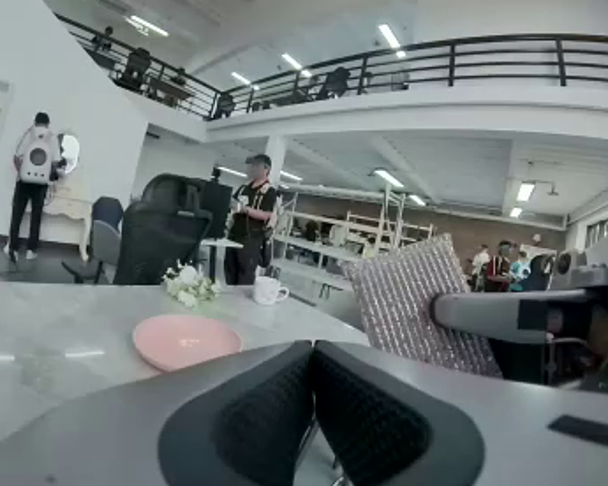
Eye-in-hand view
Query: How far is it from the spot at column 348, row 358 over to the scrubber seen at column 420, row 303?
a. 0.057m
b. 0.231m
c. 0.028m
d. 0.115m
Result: d. 0.115m
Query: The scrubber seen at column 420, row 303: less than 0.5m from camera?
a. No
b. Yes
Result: b. Yes
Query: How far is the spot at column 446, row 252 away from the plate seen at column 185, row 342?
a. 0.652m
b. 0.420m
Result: a. 0.652m
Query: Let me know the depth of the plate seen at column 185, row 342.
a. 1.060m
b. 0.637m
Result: b. 0.637m
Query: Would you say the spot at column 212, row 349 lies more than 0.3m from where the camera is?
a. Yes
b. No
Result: a. Yes
